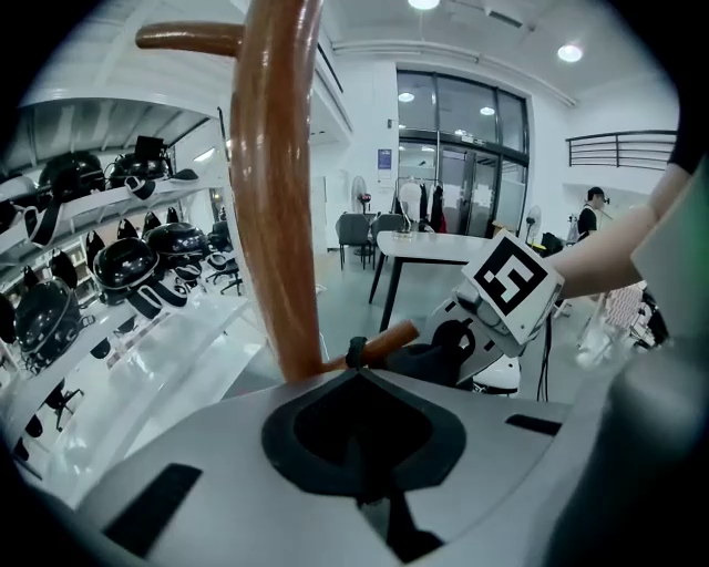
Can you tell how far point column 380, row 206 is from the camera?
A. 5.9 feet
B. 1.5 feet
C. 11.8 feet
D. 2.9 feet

C.

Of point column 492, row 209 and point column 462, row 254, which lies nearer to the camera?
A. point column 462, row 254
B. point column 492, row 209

A.

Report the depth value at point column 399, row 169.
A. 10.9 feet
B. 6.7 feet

A.

